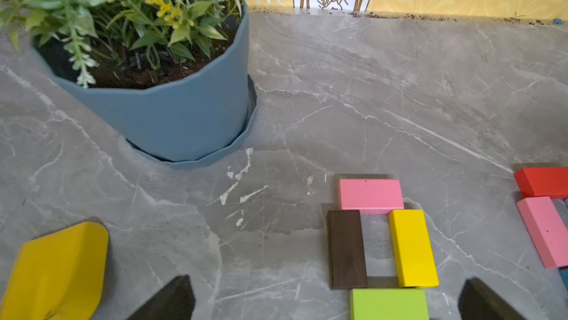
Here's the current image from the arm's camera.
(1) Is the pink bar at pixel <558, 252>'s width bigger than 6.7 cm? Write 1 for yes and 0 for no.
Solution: 0
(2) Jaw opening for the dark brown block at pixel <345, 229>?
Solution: Approximately 2.9 cm
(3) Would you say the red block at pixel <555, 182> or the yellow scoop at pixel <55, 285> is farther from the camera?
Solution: The red block
